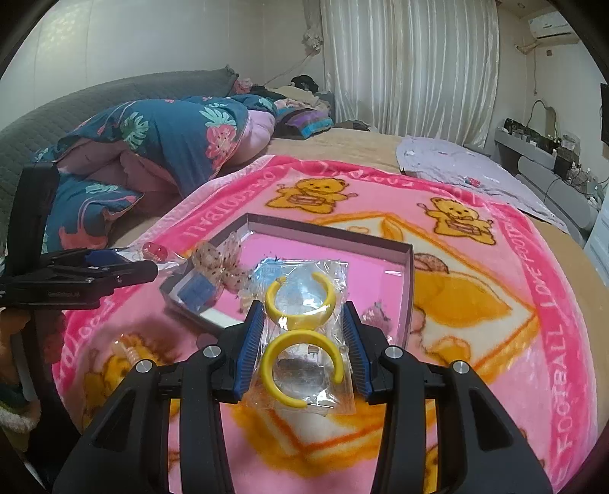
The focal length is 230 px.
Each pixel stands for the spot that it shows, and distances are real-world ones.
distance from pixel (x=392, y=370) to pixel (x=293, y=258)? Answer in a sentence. A straight line from pixel (x=392, y=370) to pixel (x=293, y=258) would be 31.2 cm long.
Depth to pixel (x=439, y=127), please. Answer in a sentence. From where the picture was taken, pixel (x=439, y=127) is about 205.7 cm away.
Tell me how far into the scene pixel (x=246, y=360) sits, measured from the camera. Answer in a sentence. The z-distance from the camera to pixel (x=246, y=360) is 7.7 cm.
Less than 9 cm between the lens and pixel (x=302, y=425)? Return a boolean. false
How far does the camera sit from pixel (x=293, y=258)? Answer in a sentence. The camera is separated from pixel (x=293, y=258) by 37.4 cm.
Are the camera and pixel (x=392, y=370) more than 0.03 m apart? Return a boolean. true
